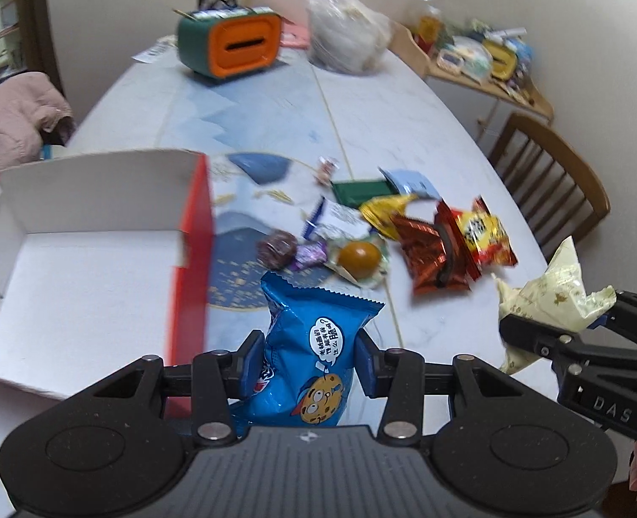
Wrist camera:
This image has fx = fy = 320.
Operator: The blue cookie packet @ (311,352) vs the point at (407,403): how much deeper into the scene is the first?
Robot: About 0.053 meters
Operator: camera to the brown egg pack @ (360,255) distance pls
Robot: About 0.321 meters
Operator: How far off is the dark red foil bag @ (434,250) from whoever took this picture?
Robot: About 0.324 meters
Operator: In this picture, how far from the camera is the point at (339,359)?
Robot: About 0.129 meters
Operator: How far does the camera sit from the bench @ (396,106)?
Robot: About 0.607 meters
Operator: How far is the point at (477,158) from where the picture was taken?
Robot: About 0.549 meters
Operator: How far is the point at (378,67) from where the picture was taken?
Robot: About 0.751 meters
